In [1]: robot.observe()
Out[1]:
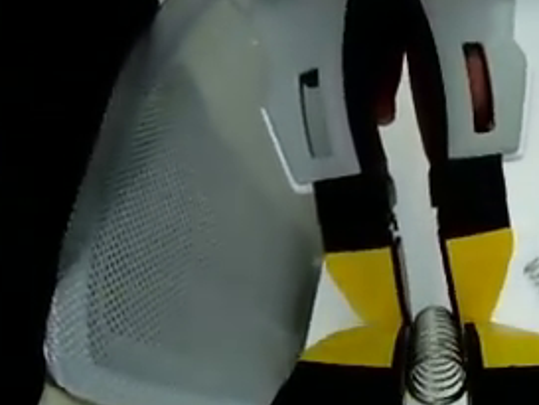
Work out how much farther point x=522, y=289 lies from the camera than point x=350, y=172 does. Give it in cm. 13
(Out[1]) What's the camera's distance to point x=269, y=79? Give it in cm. 13
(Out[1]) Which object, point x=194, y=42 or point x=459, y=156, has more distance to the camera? point x=194, y=42
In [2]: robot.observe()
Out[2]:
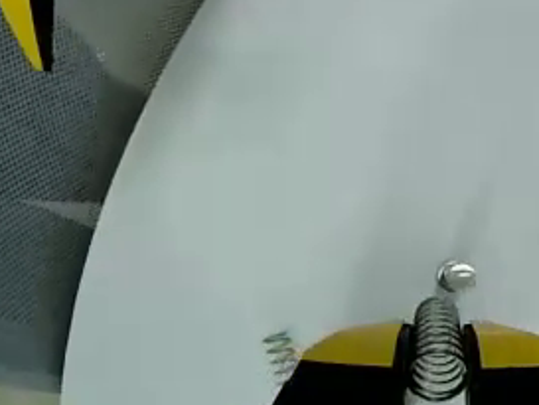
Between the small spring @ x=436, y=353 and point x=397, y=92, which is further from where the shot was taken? point x=397, y=92
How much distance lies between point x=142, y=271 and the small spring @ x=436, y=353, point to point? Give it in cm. 21
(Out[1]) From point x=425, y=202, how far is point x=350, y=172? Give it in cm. 21
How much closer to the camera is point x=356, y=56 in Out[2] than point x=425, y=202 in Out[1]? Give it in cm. 7
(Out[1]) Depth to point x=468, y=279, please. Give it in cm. 11
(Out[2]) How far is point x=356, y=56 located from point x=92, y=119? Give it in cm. 21
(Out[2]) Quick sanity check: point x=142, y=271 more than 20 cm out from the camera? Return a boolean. true
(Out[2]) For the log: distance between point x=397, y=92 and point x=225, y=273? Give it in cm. 15
